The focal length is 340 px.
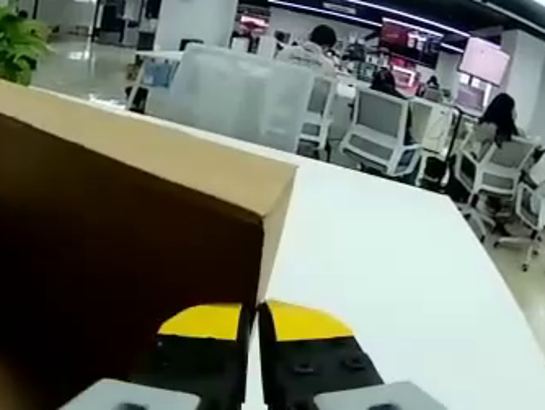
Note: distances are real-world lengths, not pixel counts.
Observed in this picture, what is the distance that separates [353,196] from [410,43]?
2.79 meters

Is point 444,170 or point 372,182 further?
point 444,170

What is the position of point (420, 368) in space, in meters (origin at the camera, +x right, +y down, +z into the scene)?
(0.176, 0.199, 0.349)

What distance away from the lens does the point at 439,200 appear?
867mm

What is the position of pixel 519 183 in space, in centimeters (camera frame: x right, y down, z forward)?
(207.6, -7.5, 233.5)

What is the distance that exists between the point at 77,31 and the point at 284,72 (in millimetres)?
4696

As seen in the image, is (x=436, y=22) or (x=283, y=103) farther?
(x=436, y=22)

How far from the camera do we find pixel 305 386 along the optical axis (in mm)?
71

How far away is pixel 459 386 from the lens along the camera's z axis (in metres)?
0.32

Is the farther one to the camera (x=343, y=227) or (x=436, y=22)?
(x=436, y=22)

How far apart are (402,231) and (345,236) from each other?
0.15m

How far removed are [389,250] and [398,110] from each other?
197.0cm

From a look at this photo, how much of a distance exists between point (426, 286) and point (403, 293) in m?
0.05

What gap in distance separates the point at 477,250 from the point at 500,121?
2128mm

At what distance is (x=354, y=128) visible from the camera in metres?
2.48

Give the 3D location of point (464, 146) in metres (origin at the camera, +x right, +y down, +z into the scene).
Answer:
(1.659, -0.434, 2.599)

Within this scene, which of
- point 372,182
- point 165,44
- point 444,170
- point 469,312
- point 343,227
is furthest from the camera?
point 165,44

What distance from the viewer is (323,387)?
0.07 metres

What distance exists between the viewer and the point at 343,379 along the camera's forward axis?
7.3cm

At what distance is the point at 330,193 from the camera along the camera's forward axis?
2.485 feet

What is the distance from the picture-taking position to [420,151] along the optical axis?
2665mm

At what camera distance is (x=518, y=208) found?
2328 mm

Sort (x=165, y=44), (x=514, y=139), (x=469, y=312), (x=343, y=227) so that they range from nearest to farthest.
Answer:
(x=469, y=312) → (x=343, y=227) → (x=514, y=139) → (x=165, y=44)
